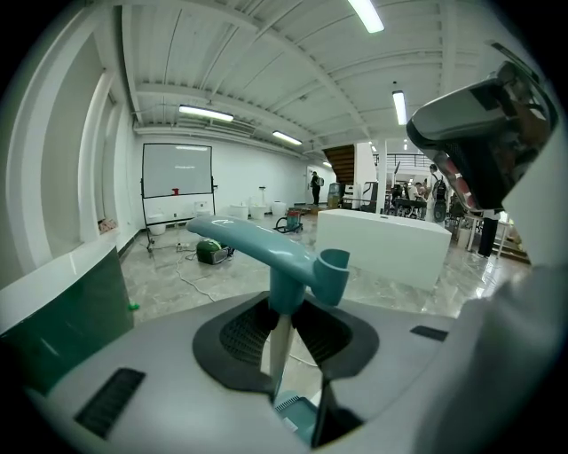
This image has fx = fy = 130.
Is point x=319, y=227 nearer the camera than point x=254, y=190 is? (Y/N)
Y
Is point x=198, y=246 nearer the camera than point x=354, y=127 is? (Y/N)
Y
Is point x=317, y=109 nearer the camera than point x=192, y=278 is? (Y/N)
N
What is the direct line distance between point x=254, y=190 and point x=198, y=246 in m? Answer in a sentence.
Going straight from point x=254, y=190 to point x=198, y=246 covers 3.71 m.
